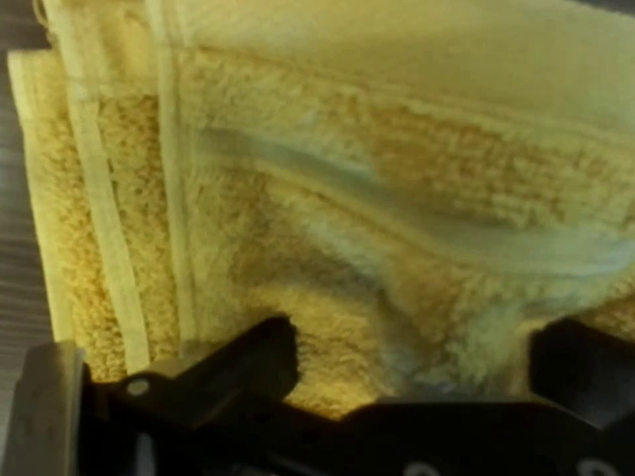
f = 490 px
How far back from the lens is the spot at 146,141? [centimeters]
12.0 centimeters or so.
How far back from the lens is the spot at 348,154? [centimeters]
11.7 centimeters or so.
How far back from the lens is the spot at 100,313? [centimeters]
13.4 centimeters or so.
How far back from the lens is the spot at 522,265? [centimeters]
12.0 centimeters or so.
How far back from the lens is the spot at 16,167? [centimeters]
13.1 centimeters or so.
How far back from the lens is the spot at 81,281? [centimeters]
13.1 centimeters or so.
